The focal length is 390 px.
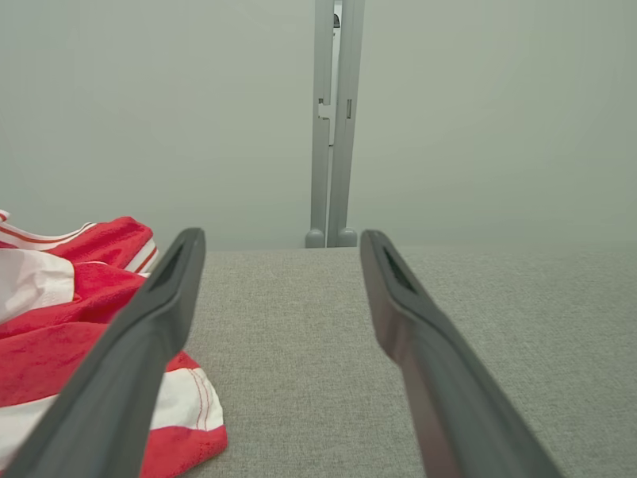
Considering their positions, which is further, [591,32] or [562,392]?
[591,32]

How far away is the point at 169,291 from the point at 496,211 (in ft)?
2.90

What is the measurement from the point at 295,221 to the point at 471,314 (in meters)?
0.48

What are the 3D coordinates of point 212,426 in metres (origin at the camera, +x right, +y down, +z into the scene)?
(-0.066, 0.117, 0.238)

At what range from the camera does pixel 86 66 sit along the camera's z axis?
0.60m

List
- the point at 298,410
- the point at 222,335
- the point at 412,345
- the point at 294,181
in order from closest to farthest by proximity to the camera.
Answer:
1. the point at 412,345
2. the point at 298,410
3. the point at 222,335
4. the point at 294,181

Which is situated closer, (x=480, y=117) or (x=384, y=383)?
(x=384, y=383)

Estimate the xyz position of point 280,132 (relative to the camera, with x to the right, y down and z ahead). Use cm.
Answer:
(-7.2, -20.1, 71.2)

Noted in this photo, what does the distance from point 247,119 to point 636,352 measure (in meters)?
0.61

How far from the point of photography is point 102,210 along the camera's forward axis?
2.339 ft

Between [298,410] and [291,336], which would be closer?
[298,410]

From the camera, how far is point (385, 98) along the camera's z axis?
71.8cm

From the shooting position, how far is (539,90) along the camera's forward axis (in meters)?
0.76

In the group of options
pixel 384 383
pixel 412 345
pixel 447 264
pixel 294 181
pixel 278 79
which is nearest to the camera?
pixel 412 345

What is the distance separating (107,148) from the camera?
66.4 centimetres

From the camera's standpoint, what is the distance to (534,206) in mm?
871

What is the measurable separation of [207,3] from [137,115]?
22.6cm

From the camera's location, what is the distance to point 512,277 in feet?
1.41

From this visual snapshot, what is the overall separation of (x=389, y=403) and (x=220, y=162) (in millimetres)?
564

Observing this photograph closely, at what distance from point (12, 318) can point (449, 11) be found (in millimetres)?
753

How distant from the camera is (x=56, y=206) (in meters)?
0.69

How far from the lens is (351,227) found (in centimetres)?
82.9

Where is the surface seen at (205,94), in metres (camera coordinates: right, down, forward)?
(-0.201, -0.259, 0.656)
